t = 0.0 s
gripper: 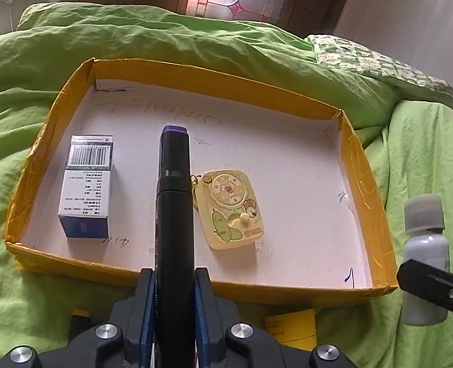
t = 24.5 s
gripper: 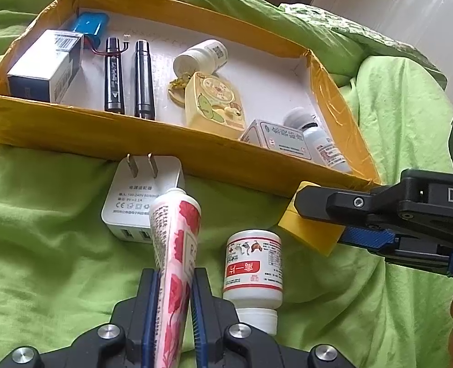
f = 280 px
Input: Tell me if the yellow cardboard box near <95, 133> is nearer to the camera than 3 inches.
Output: no
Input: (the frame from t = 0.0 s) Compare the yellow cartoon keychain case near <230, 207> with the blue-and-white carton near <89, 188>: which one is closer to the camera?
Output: The blue-and-white carton is closer to the camera.
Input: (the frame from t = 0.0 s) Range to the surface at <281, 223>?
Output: It's roughly 10.0 inches from the lens.
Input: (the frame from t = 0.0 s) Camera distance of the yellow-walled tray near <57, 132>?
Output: Maybe 8.2 inches.
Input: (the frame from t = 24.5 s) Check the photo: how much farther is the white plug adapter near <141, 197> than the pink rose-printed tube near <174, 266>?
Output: 2.1 inches, approximately.
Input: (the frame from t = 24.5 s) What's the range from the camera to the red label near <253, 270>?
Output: Maybe 5.8 inches.
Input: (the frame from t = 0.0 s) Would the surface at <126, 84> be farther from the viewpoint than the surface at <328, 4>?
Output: no
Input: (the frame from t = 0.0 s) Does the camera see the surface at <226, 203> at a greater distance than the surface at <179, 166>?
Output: yes
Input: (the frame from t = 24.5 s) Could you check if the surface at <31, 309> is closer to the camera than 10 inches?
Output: yes
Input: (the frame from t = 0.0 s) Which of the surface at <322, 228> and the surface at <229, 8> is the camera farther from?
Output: That would be the surface at <229, 8>.
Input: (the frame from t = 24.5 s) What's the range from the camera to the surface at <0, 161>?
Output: I'd say 5.2 inches.
